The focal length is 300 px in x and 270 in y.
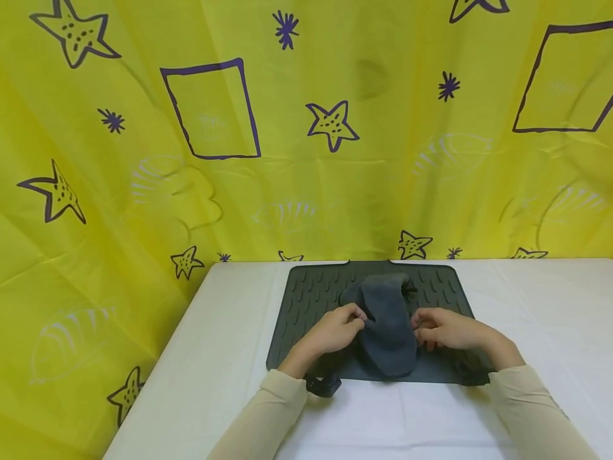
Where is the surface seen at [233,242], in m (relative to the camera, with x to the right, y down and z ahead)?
(-0.187, 0.035, 0.786)

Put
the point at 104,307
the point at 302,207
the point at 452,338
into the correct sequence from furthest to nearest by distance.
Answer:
1. the point at 302,207
2. the point at 104,307
3. the point at 452,338

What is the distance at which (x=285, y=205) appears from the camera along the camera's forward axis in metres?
0.674

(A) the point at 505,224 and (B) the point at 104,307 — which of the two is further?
(A) the point at 505,224

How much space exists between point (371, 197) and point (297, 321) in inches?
13.08

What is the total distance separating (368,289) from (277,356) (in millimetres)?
221

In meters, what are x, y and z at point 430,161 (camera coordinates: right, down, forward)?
(0.244, -0.149, 0.583)

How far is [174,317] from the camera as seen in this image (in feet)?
2.274

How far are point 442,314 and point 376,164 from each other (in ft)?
1.080

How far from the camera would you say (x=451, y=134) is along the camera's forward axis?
1.782 ft

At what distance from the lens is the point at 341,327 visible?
0.481 meters

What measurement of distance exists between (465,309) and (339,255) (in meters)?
0.313

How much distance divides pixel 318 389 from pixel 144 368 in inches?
14.16

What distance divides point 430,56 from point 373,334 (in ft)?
1.681

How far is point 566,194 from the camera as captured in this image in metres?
0.590

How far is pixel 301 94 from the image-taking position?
0.530 metres

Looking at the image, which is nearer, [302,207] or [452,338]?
[452,338]

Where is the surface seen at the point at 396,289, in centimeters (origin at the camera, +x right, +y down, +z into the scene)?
(16.5, 12.2, 54.7)

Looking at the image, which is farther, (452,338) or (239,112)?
(239,112)

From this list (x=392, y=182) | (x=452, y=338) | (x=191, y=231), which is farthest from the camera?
(x=191, y=231)

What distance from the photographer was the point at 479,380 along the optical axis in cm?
43.1

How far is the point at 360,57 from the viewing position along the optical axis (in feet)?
1.526

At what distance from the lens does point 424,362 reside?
0.505 metres
